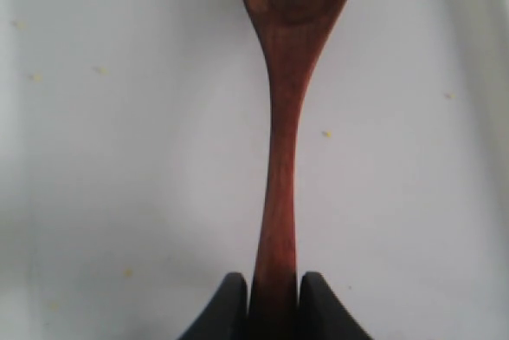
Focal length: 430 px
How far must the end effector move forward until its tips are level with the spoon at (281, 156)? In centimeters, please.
1.7 cm

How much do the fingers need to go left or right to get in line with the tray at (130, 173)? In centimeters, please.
left 4.9 cm

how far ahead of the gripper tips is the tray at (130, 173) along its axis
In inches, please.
1.5 in

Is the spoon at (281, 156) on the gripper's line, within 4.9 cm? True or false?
true

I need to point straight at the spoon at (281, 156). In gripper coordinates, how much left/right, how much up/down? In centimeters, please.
right 0.3 cm, up 3.8 cm

